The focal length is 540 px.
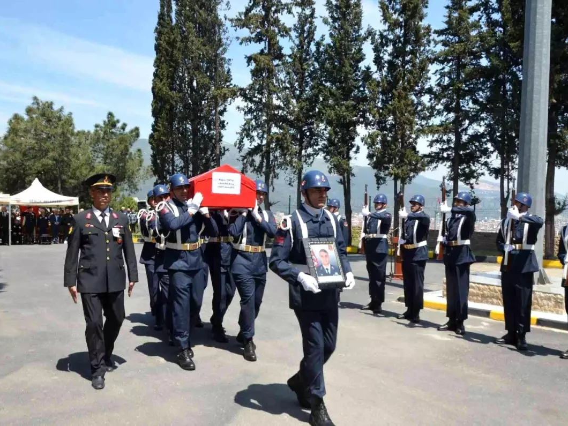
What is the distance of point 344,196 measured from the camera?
28008 millimetres

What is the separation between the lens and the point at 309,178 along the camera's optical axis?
488 centimetres

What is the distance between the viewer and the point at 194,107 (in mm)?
33893

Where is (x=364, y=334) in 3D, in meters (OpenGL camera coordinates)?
(1.22, -1.84, -8.17)

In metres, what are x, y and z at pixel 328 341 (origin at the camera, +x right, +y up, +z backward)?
(0.39, -1.14, -4.77)

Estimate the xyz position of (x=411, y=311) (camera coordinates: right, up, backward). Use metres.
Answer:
(2.19, -1.69, -9.26)

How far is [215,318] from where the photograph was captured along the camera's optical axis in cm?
754

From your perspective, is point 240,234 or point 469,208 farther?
point 469,208

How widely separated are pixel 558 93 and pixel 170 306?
18295 mm

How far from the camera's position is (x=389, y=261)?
18419 millimetres

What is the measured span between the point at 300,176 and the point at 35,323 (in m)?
21.3

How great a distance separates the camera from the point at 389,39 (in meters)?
26.0

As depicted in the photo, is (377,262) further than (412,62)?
No

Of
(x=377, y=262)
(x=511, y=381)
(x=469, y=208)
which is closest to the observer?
(x=511, y=381)

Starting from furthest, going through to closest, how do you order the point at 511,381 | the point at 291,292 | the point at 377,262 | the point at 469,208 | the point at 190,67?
1. the point at 190,67
2. the point at 377,262
3. the point at 469,208
4. the point at 511,381
5. the point at 291,292

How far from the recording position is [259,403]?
16.9 feet

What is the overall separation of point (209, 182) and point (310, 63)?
22.9 meters

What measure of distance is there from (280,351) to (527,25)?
8397 millimetres

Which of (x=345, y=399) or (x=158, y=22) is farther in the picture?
(x=158, y=22)

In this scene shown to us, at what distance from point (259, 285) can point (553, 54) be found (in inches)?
665

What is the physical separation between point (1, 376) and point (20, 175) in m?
38.3

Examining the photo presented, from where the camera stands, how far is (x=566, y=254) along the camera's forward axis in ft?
23.1

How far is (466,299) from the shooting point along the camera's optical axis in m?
8.31
